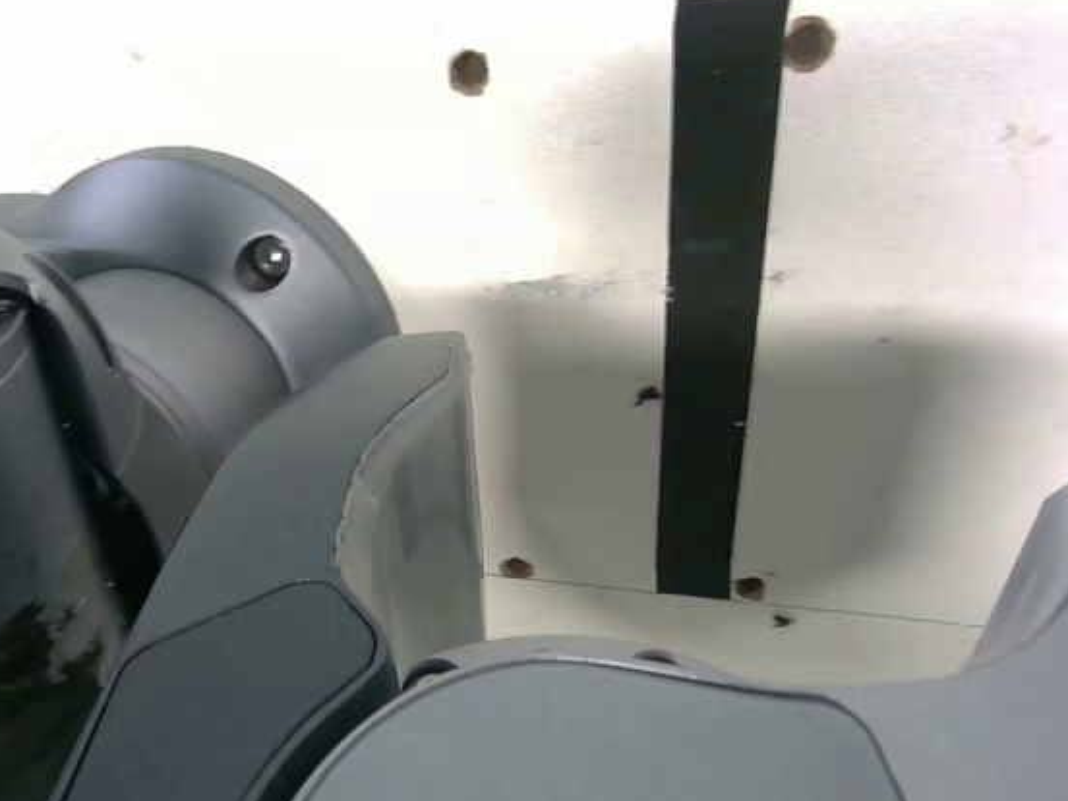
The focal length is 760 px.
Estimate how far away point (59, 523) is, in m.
0.109
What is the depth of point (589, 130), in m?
0.155
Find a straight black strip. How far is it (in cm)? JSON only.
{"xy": [728, 31], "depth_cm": 14.0}
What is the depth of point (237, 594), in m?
0.074
